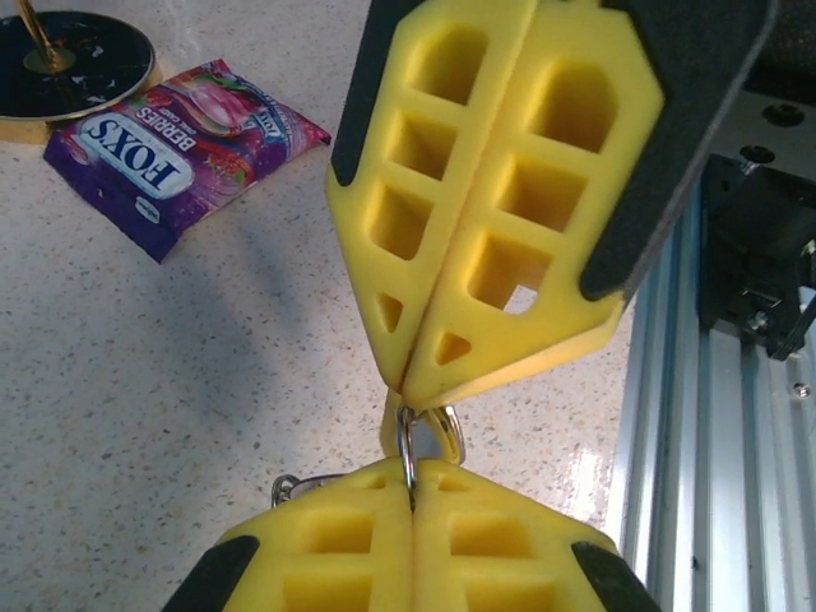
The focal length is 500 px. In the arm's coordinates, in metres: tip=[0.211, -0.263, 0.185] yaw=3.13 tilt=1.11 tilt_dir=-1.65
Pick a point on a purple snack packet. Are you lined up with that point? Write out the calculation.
Purple snack packet: pixel (180, 153)
Spot straight below the gripper: (366, 594)
Gap right in the picture ≈ -0.146 m
Gap up in the picture ≈ 0.252 m
Picture right, in the arm's axes = (cos(yaw), sin(yaw)) = (cos(3.13), sin(3.13)) = (-1.000, 0.012)
Picture up, in the arm's axes = (-sin(yaw), cos(yaw)) = (-0.012, -1.000)
Move = gap right × picture right + gap up × picture up = -0.146 × (-1.000, 0.012) + 0.252 × (-0.012, -1.000) = (0.143, -0.254) m
New position = tip + move = (0.211, -0.263) + (0.143, -0.254) = (0.354, -0.517) m
Distance to move = √(0.143² + (-0.254)²) = 0.291 m
Lined up (within 0.02 m)? 0.291 ≥ 0.02, so no
